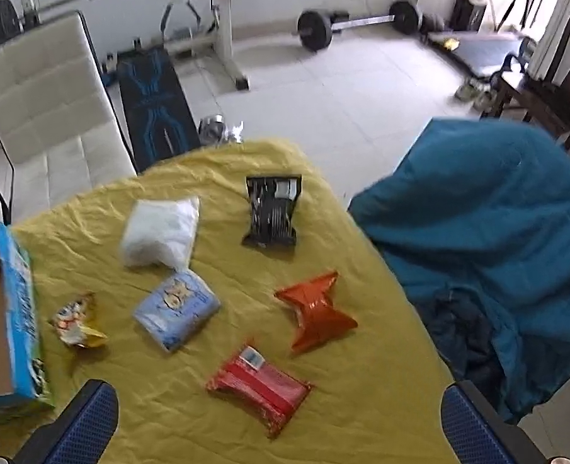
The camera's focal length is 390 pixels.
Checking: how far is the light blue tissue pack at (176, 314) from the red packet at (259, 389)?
0.13 m
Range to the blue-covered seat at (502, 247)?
0.58 m
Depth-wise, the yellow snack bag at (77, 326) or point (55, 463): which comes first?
point (55, 463)
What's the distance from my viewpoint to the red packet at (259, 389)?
0.40 m
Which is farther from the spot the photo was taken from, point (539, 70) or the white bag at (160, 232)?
point (539, 70)
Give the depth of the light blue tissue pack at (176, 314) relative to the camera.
0.44 m
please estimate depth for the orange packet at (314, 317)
0.44 m
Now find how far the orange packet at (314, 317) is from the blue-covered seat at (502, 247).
0.37 m
